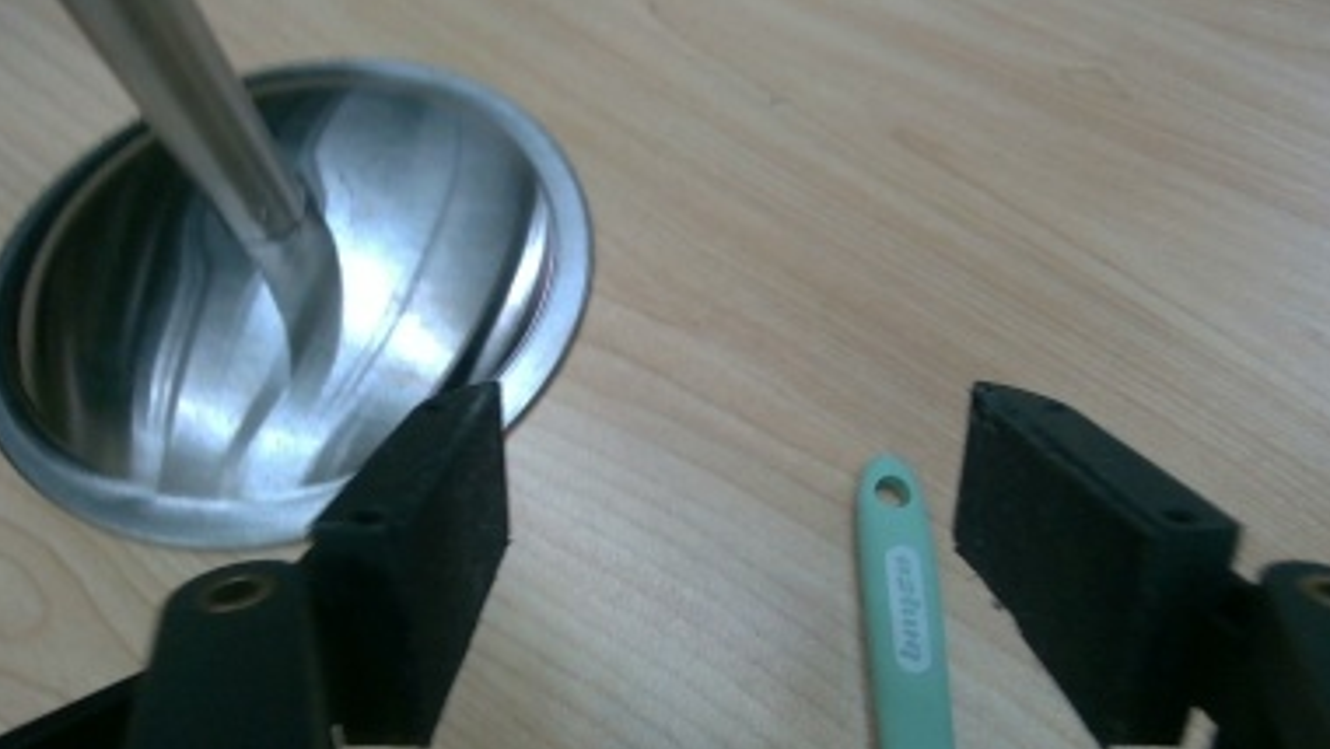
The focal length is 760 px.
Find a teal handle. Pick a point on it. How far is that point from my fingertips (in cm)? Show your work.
Where the fingertips would meet: at (730, 428), depth ≈ 11.2 cm
Teal handle: at (897, 544), depth ≈ 15.6 cm
Ahead = object depth − fingertip depth = 15.6 − 11.2 = 4.4 cm
Right of the fingertips ≈ 3.8 cm
Down from the fingertips ≈ 2.6 cm
Straight-line distance = √(ahead² + right² + down²) = √(4.4² + 3.8² + 2.6²) = 6.4 cm
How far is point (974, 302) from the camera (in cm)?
19.2
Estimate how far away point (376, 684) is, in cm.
6.9
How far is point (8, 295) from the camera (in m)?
0.182
